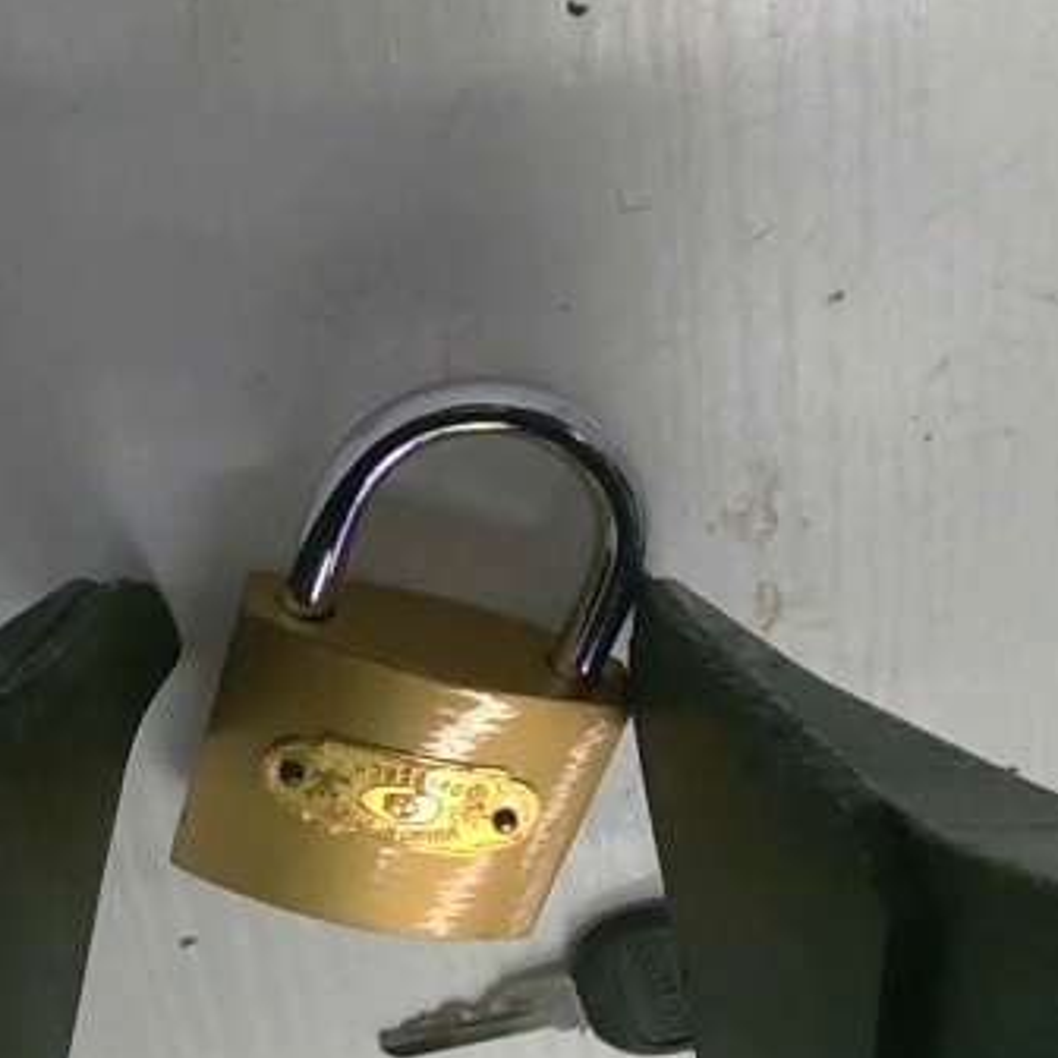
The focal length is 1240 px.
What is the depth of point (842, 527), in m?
0.149
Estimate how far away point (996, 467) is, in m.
0.146
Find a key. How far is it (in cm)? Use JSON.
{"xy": [615, 990], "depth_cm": 17.3}
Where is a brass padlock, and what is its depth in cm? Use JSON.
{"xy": [407, 754], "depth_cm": 13.8}
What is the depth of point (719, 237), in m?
0.133
